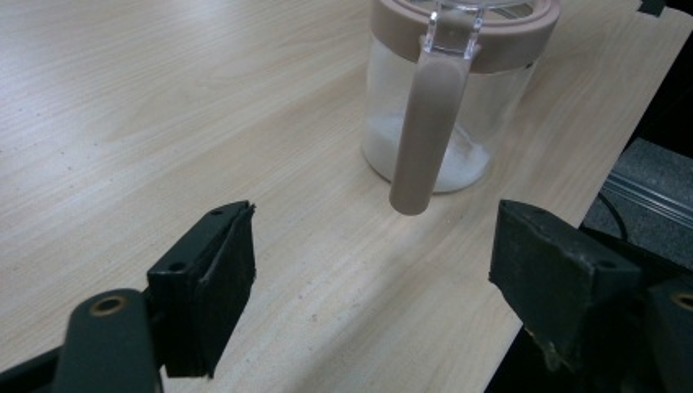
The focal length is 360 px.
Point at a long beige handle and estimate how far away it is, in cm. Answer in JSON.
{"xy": [437, 92], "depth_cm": 12.1}
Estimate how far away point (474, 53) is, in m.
0.13
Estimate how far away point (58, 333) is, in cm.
14.1
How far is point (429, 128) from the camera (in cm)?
12.9
